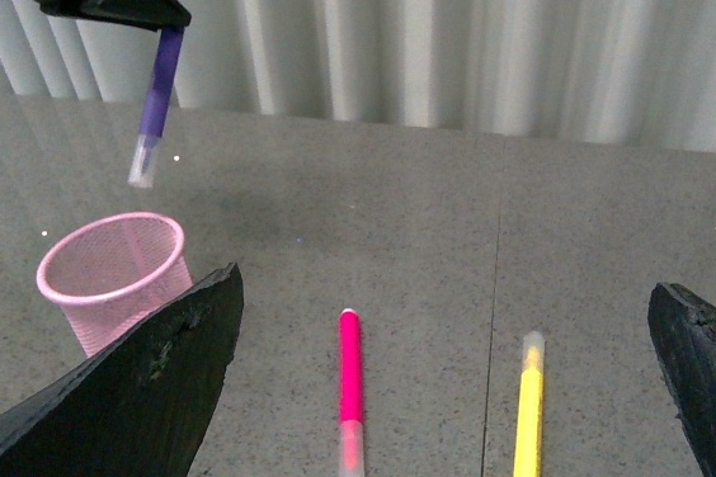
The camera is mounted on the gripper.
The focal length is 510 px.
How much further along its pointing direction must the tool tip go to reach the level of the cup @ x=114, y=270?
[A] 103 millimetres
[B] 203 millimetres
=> B
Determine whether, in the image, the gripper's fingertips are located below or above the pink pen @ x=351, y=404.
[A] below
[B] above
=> B
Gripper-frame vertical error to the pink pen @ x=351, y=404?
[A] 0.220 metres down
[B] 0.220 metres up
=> A
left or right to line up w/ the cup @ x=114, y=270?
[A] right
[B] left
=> B
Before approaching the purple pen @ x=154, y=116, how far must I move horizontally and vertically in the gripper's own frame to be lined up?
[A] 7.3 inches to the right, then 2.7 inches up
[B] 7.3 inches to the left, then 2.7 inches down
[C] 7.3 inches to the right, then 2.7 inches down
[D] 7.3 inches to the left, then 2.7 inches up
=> B
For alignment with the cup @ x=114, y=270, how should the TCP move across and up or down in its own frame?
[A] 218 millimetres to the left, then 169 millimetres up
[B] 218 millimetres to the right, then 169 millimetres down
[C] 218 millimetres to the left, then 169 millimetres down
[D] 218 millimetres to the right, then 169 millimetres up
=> C
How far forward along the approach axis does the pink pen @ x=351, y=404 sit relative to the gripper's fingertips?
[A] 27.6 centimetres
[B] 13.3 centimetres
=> B
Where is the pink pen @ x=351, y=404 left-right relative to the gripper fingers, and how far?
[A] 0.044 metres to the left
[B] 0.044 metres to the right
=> A
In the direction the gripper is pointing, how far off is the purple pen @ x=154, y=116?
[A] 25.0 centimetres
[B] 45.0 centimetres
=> A
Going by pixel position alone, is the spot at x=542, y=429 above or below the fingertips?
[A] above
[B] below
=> B
